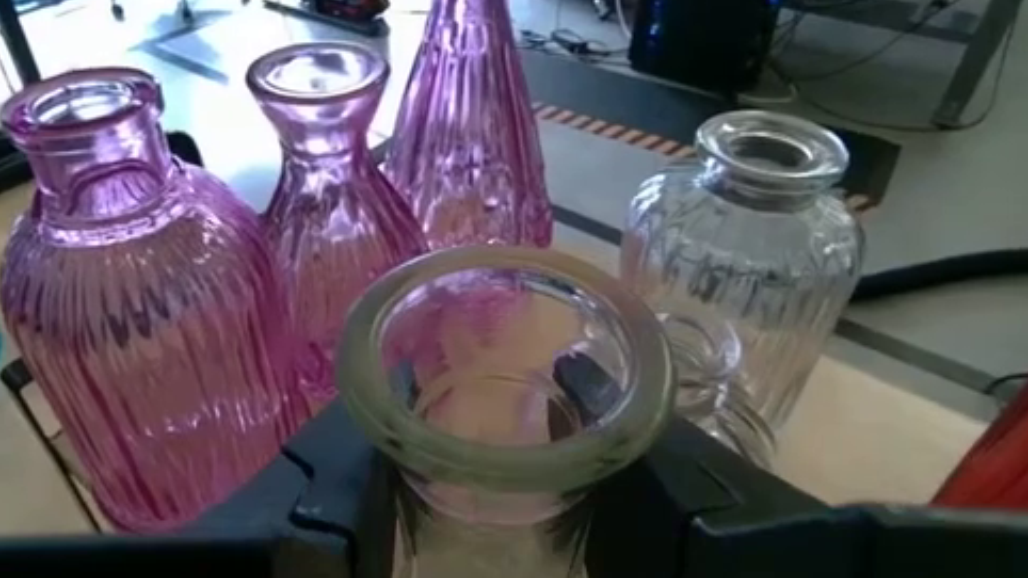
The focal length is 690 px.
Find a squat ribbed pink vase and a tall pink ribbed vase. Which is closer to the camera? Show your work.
Squat ribbed pink vase: pixel (139, 348), depth ≈ 14.4 cm
Tall pink ribbed vase: pixel (468, 71), depth ≈ 21.9 cm
Comparison: 14.4 < 21.9
Closer: squat ribbed pink vase
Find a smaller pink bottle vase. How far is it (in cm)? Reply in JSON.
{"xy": [329, 199], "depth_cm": 18.8}
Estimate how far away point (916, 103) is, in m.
2.474
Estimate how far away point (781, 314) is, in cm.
16.4
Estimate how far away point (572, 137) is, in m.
2.357
